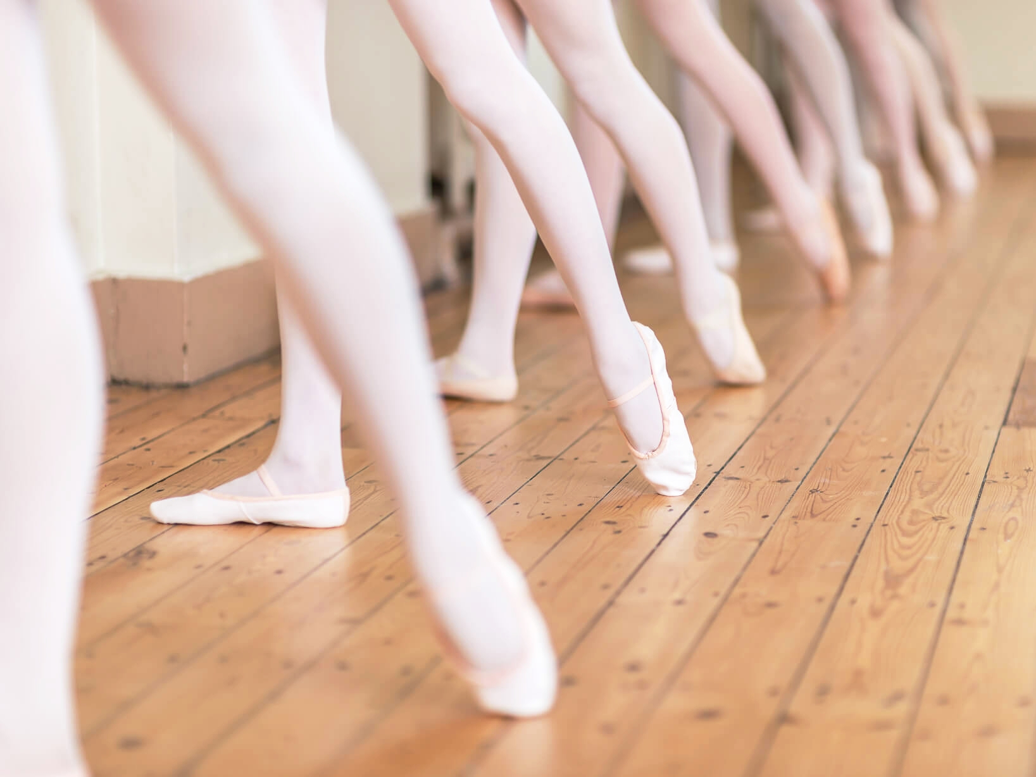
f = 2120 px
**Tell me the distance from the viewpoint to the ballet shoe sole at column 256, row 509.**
I'd estimate 2.18 m.

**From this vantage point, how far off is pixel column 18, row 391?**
Looks like 1.65 m.

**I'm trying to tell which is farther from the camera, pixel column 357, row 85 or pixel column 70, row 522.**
Pixel column 357, row 85, by depth.

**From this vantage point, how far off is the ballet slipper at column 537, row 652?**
Around 1.79 m.

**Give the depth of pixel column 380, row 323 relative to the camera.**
Somewhere near 1.68 m.

